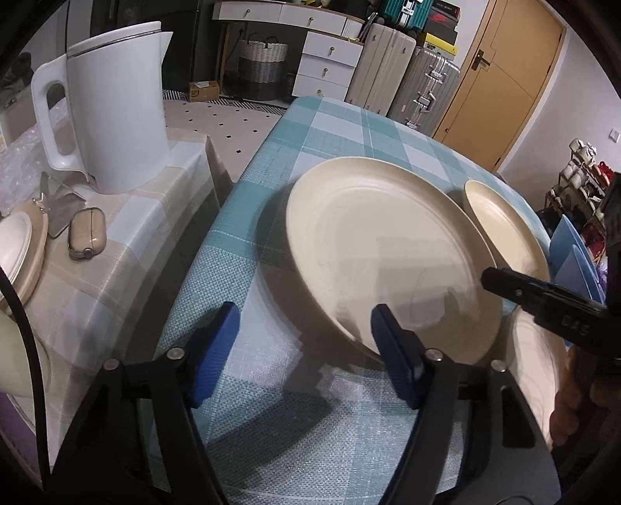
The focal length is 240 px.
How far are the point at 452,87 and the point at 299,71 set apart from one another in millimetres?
1238

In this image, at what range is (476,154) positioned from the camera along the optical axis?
2.175 metres

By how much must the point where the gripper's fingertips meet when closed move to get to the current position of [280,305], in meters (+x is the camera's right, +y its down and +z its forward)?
(-0.014, 0.007, 0.027)

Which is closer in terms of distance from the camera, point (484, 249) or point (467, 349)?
point (467, 349)

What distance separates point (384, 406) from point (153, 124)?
1.453 feet

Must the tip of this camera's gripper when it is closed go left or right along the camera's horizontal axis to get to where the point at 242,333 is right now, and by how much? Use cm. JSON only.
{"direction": "left", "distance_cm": 3.8}

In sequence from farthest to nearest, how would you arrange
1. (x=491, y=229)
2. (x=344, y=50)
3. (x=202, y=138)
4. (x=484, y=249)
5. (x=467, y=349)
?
(x=344, y=50) → (x=202, y=138) → (x=491, y=229) → (x=484, y=249) → (x=467, y=349)

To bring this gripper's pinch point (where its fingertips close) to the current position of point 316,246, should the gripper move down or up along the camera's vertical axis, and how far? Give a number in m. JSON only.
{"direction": "up", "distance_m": 0.032}

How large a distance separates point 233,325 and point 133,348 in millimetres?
321

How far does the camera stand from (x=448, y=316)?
17.6cm

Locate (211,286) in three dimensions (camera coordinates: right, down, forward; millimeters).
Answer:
(-63, 30, 153)

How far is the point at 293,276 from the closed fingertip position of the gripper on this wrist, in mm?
45

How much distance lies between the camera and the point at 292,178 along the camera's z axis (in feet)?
0.798

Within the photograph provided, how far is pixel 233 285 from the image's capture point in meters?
0.157

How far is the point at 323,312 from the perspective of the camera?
12.8cm

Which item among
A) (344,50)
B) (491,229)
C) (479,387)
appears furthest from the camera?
(344,50)

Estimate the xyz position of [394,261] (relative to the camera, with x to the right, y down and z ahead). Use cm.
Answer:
(8.2, 1.6, 19.9)

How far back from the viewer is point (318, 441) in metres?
0.104

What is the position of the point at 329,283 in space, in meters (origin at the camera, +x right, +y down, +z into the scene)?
(0.020, 0.030, 0.172)

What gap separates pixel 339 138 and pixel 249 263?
256mm

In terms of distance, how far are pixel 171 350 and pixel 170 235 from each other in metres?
0.356

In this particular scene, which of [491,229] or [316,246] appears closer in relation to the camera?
[316,246]

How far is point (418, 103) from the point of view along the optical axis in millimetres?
1495

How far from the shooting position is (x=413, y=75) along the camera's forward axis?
133.2 cm

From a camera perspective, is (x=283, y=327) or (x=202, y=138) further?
(x=202, y=138)

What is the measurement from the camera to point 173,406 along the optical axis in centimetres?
4.7

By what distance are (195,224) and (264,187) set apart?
304 mm
